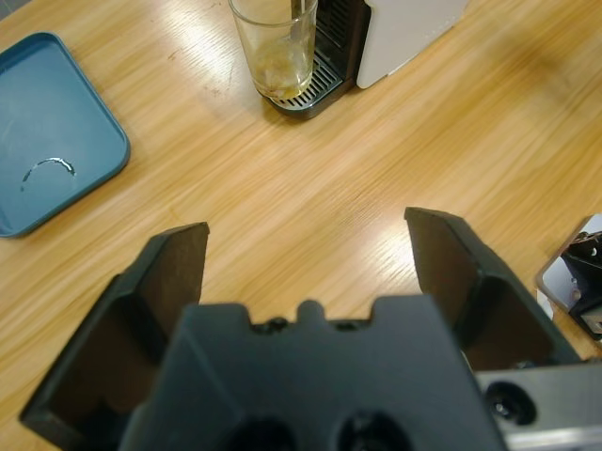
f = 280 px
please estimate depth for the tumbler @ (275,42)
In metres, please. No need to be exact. Approximately 0.23 metres.
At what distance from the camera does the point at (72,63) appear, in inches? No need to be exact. 13 inches.
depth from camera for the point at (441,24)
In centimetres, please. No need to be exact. 32 centimetres.
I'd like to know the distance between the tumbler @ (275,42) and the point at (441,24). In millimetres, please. Around 226 millimetres.
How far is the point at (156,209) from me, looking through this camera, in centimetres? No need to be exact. About 29 centimetres.
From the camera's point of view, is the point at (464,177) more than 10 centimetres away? Yes.
